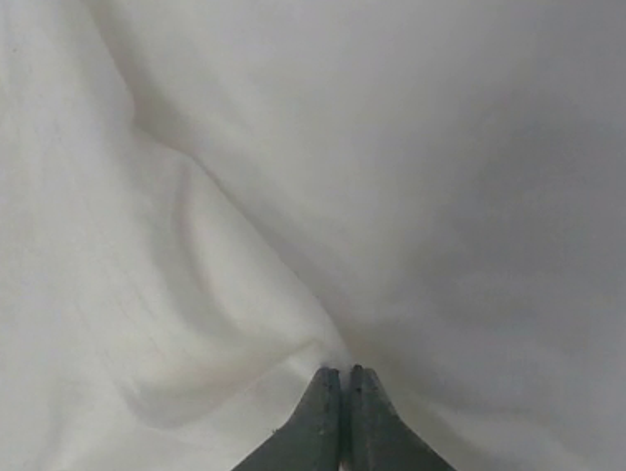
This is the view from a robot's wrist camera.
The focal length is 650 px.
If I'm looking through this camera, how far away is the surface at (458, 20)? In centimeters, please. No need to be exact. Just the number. 13
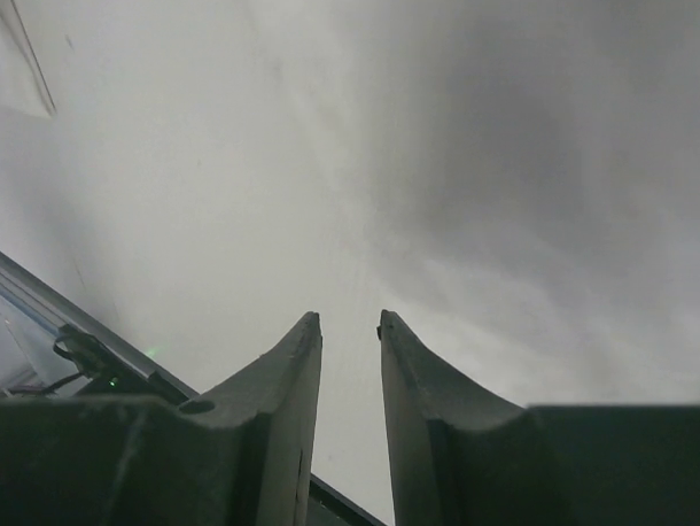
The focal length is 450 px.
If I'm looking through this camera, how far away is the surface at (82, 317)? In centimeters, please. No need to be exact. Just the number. 43
